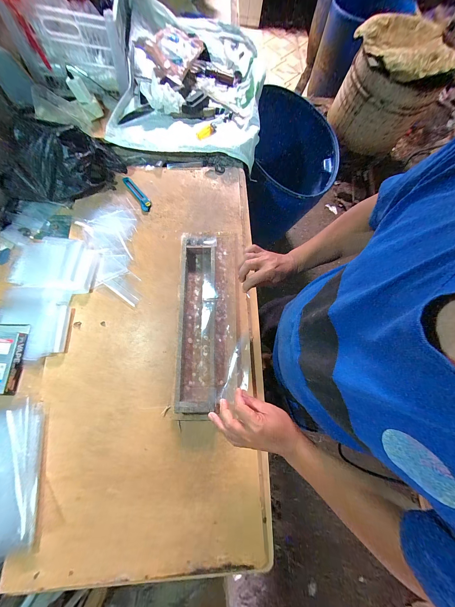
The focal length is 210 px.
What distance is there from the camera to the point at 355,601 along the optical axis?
1.064 metres

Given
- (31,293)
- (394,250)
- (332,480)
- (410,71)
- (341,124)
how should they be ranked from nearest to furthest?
(394,250) < (332,480) < (31,293) < (410,71) < (341,124)

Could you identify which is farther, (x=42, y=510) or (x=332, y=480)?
(x=42, y=510)

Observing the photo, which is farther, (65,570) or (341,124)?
(341,124)

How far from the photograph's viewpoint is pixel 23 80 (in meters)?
0.555

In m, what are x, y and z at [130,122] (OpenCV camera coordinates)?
(-0.318, -0.592, 0.699)

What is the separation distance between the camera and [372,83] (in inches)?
46.48

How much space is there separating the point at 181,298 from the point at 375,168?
207.6 cm

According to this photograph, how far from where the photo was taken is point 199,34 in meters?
0.753

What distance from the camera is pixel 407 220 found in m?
0.236

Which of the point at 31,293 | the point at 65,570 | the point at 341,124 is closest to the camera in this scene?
the point at 65,570

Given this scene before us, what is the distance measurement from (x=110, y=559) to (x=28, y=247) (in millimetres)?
764

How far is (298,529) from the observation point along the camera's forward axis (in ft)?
3.912

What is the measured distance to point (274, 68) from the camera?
1.803 meters

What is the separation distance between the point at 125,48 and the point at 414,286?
98.5 cm

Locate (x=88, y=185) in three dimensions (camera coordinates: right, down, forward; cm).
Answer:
(-40.2, -34.2, 61.9)

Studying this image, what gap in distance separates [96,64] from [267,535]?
1259 mm

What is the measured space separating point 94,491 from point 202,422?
26.1 centimetres

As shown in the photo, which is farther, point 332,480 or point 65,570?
point 65,570

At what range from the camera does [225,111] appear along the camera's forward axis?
72.8 centimetres

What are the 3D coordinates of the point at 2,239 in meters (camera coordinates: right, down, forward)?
(-0.636, -0.182, 0.605)

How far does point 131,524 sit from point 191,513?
123 mm

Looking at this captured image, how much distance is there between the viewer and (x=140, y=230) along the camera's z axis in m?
0.632
